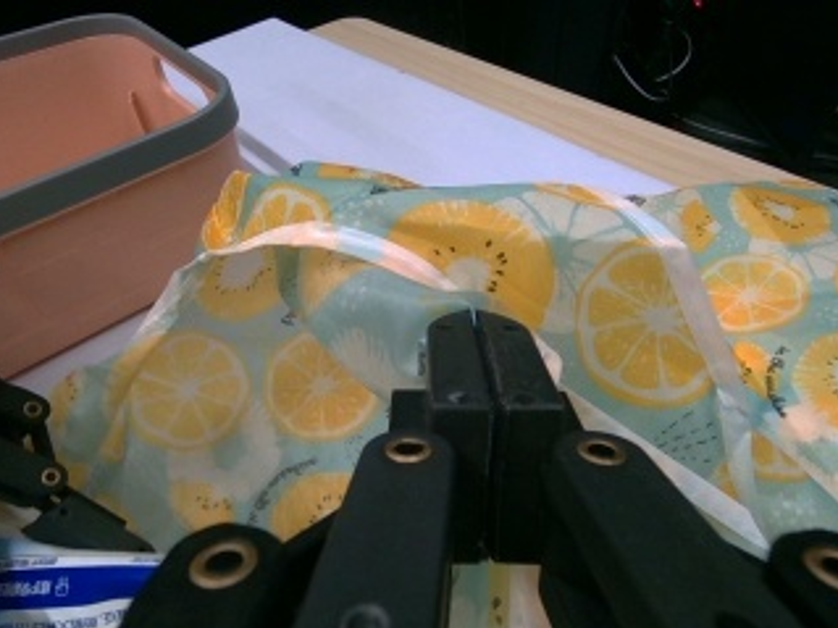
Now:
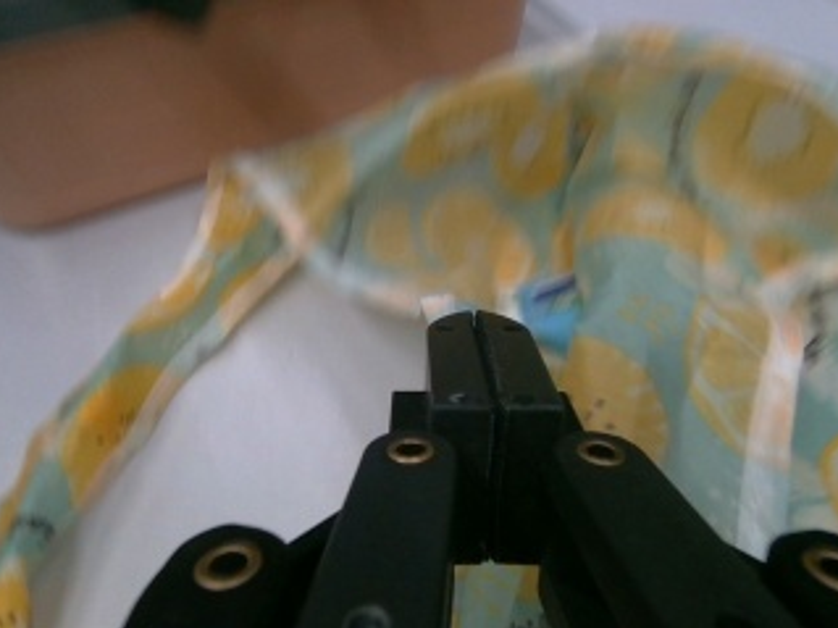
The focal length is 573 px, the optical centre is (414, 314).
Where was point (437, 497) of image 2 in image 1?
on the gripper
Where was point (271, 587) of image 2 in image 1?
on the gripper
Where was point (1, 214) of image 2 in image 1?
out of view
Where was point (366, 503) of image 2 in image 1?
on the gripper
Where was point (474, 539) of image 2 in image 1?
on the gripper
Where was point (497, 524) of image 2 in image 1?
on the gripper
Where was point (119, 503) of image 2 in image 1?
out of view
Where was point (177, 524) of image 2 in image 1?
out of view
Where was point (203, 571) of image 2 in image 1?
on the gripper
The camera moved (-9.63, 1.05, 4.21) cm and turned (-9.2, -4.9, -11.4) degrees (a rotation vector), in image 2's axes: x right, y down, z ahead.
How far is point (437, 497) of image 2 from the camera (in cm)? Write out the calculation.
Same point in image 1: it moves with the camera, so can't triangulate
Depth ≈ 6.2 cm
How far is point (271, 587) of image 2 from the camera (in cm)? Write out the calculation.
Same point in image 1: it moves with the camera, so can't triangulate
Depth ≈ 5.3 cm
